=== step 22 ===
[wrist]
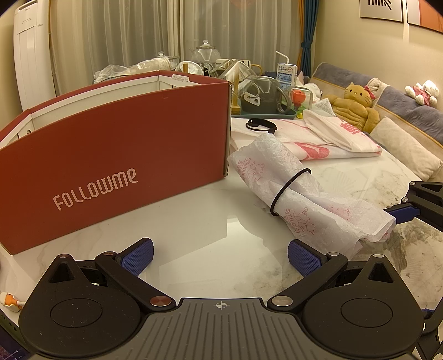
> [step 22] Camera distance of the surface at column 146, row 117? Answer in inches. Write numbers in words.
Six inches.
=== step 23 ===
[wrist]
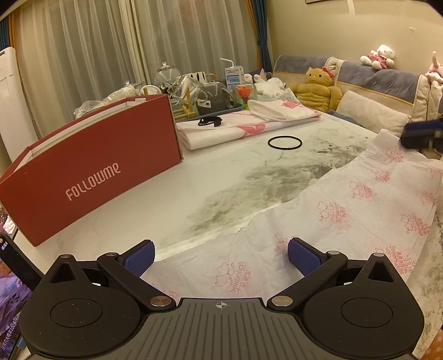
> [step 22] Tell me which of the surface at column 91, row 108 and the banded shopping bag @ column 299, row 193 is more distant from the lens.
The banded shopping bag @ column 299, row 193.
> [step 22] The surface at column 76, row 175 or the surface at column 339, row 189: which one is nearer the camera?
The surface at column 76, row 175.
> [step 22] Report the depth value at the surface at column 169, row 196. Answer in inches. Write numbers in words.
Eight inches.
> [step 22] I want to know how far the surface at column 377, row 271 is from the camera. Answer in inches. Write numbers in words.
Three inches.
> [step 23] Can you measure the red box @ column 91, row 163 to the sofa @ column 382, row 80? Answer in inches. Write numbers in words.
Sixty-one inches.
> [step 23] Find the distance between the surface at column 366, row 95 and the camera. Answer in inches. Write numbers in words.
Forty inches.
